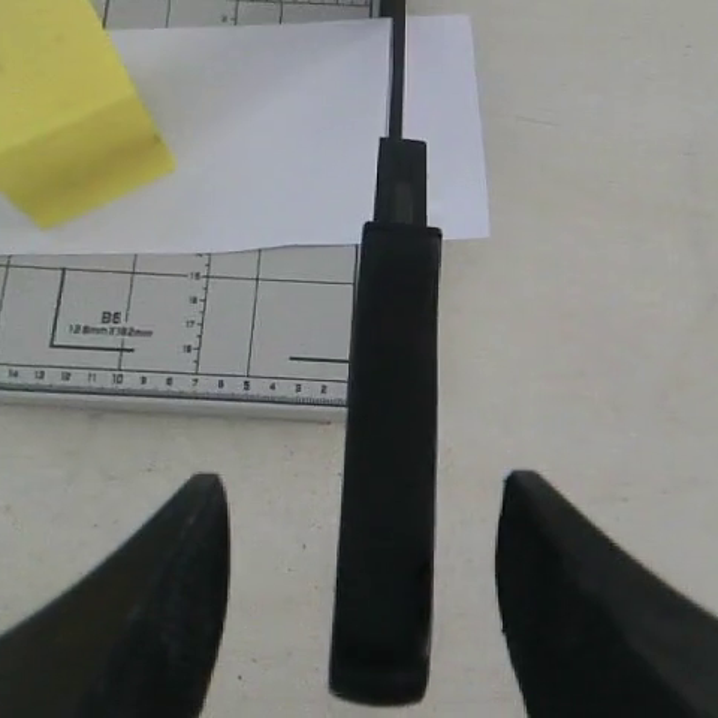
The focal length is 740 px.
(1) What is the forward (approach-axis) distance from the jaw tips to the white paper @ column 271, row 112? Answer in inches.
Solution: 9.0 inches.
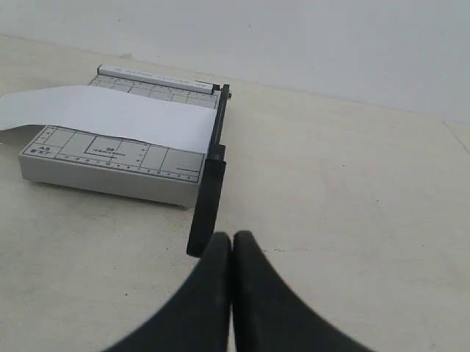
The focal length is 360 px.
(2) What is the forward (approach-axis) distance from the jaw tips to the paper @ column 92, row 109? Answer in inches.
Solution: 12.9 inches.
